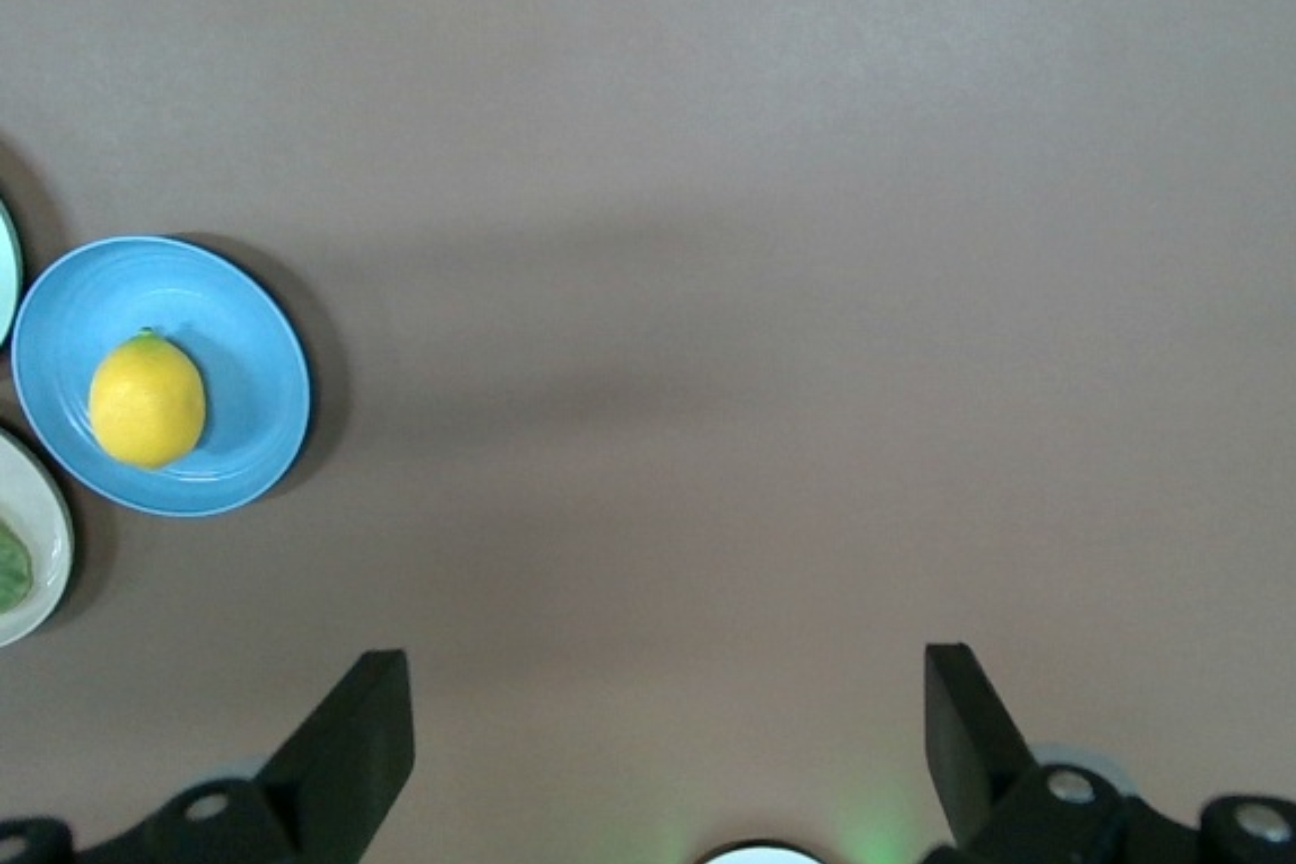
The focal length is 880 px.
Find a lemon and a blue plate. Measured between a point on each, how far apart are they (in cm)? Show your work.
Lemon: at (147, 393), depth ≈ 55.0 cm
Blue plate: at (114, 289), depth ≈ 58.1 cm
Offset across the image ≈ 8.1 cm
Depth offset = 58.1 - 55.0 = 3.1 cm
Straight-line distance = √(offset across the image² + depth offset²) = √(8.1² + 3.1²) = 8.7 cm
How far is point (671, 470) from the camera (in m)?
0.623
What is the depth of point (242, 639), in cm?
66.1
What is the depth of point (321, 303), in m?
0.596
